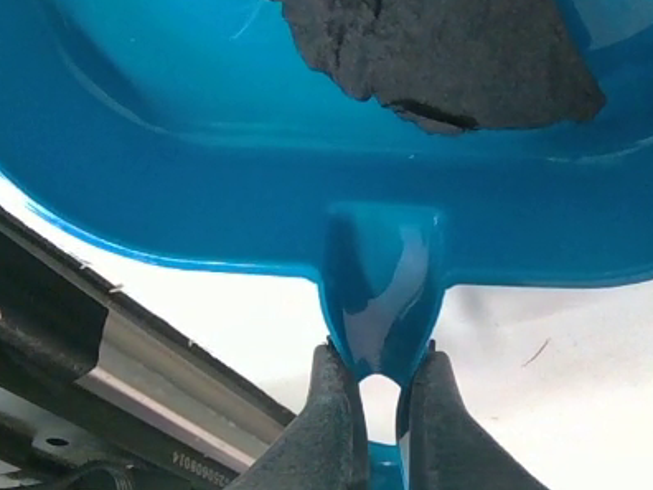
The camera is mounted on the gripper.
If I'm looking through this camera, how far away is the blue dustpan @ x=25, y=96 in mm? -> 107
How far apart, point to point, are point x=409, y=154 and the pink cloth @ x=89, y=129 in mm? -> Not in the image
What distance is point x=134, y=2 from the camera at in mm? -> 110
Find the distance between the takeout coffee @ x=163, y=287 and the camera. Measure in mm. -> Not in frame
